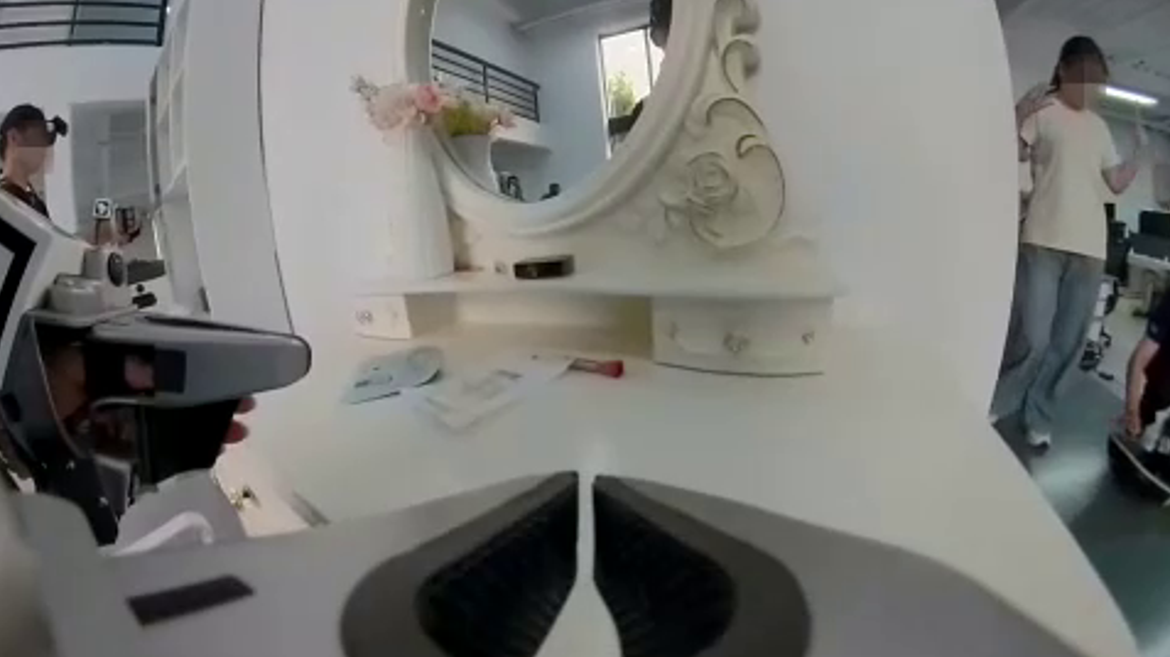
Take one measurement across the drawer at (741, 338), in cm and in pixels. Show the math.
Actual size ≈ 16.2 cm
Endpoints: (653, 338), (822, 338)
Size in the image = 822 - 653 = 169 px
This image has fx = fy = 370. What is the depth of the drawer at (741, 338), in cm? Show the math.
Distance = focal length × actual size / size in the image = 370 × 16.2 / 169 = 35.5 cm
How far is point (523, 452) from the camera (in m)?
0.255
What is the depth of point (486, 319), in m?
0.597
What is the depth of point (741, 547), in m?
0.060
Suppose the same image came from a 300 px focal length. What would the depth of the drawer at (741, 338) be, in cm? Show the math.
Distance = focal length × actual size / size in the image = 300 × 16.2 / 169 = 28.8 cm
